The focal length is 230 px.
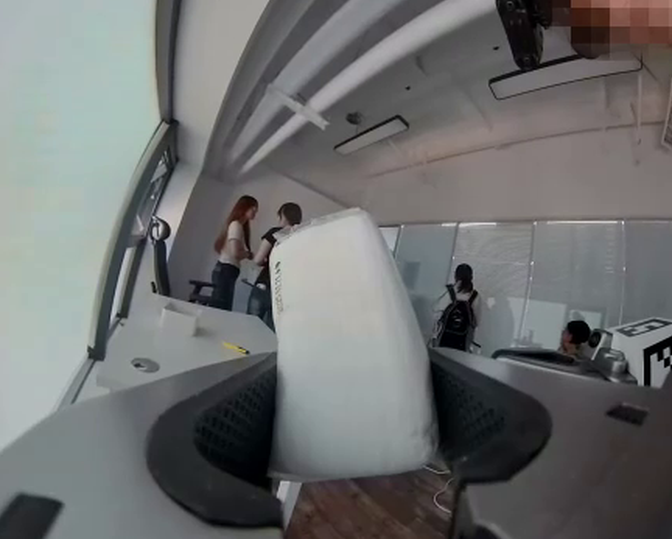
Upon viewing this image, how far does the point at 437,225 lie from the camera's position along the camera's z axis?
349.6cm

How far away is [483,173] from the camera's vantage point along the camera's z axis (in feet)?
9.563

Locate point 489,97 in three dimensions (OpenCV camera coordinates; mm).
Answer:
(1751, -1935, 1925)

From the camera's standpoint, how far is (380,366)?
73mm

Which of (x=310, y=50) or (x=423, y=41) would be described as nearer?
(x=423, y=41)

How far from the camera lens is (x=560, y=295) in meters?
2.014

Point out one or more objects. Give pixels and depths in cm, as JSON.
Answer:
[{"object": "packet", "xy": [343, 360], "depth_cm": 7.7}]

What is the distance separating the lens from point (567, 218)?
78.56 inches

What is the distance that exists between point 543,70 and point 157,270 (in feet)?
10.108

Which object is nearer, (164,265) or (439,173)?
(164,265)

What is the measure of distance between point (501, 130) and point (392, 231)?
247.7 centimetres

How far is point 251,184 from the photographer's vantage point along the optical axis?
3498 millimetres

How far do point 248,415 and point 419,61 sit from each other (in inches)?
108.84

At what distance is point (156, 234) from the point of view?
4.643 feet

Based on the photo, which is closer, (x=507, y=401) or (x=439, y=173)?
(x=507, y=401)

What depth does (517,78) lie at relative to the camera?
111.6cm

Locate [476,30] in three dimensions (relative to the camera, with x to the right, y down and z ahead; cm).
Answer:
(121.6, -206.0, 120.8)

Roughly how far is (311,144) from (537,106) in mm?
3620
